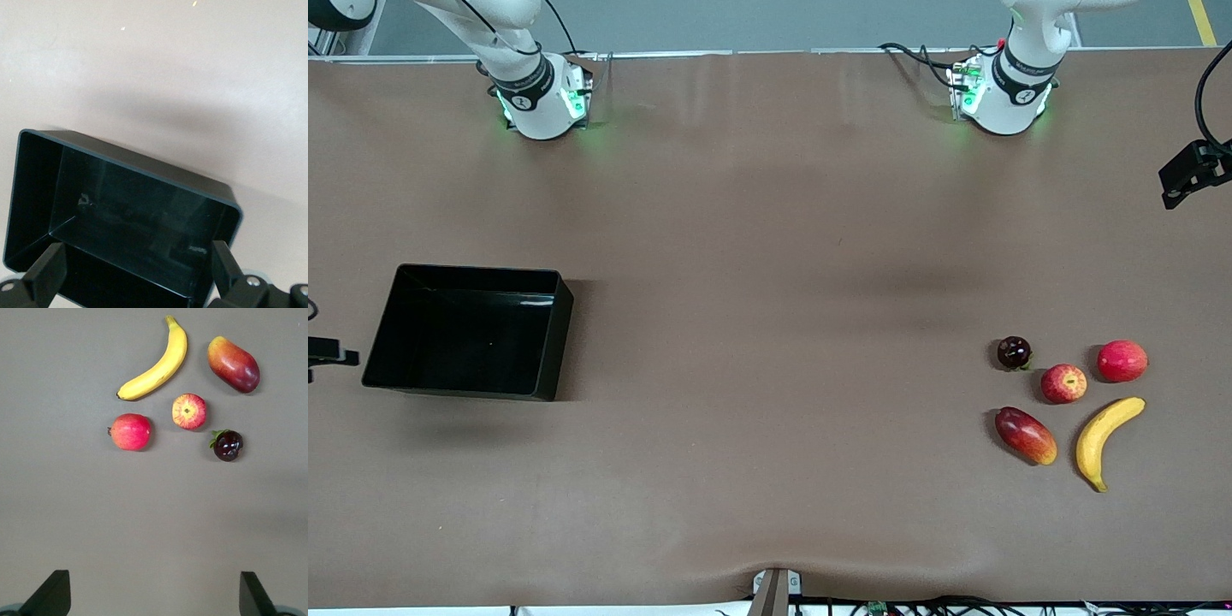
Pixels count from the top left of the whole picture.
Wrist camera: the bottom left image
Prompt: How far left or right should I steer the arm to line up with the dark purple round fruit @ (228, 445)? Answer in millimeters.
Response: 115mm right, roughly.

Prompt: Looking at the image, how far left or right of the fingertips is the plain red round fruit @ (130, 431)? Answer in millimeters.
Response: 72mm left, approximately.

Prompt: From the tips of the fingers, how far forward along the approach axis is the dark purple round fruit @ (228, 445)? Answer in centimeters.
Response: Around 39.6cm forward.

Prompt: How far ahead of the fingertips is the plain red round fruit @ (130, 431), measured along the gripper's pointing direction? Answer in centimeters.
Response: I'd say 40.5cm.

